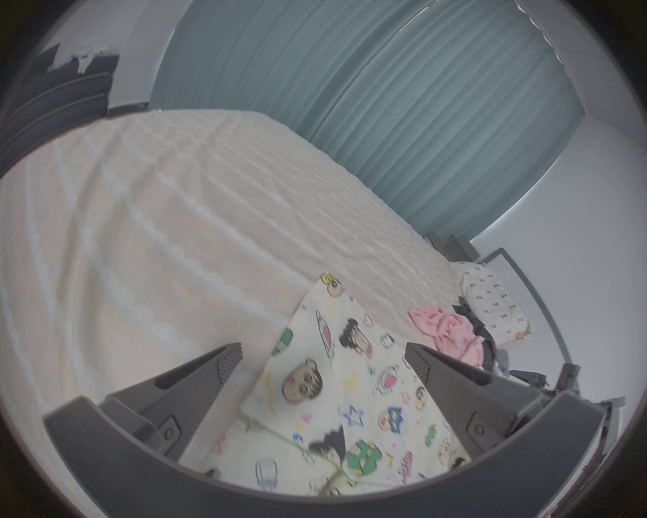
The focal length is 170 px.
| 3D dist pixel [222, 177] to pixel [351, 339] | 361mm |
| dist pixel [345, 312] to pixel [469, 227] | 1799mm |
| pixel [351, 339] distance to camera | 232mm |
| direct distance pixel [413, 160]–pixel [241, 367] | 1421mm |
| pixel [241, 367] range from camera | 141mm |
| distance from camera to pixel [222, 177] | 288mm |
| depth at pixel [345, 312] | 255mm |
| camera-nearest of pixel [469, 227] and pixel [413, 160] | Pixel [413, 160] |
